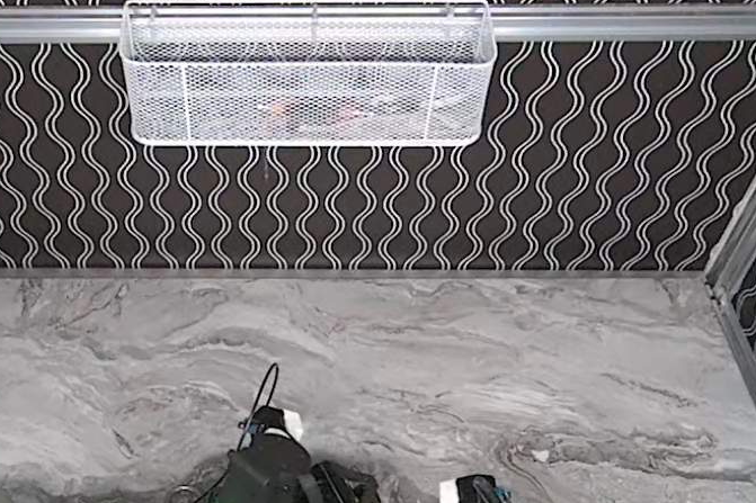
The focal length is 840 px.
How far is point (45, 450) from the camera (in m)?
1.040
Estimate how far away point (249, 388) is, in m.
1.102
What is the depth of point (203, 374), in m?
1.119
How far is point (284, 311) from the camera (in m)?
1.186
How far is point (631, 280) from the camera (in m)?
1.241
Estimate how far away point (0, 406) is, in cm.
109.0
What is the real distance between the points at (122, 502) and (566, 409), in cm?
57.3
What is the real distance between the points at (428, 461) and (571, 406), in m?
0.211
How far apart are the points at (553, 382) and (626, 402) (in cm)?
9.4
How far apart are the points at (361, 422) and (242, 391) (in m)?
0.161
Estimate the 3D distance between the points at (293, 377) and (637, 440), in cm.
44.1
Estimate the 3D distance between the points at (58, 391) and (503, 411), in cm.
57.9
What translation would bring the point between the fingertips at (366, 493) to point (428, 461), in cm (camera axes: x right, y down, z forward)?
9.1, -1.7, 14.3
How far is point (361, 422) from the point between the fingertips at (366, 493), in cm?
18.9
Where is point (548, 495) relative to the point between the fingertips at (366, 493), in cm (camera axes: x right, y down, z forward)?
22.8, 2.0, 11.1
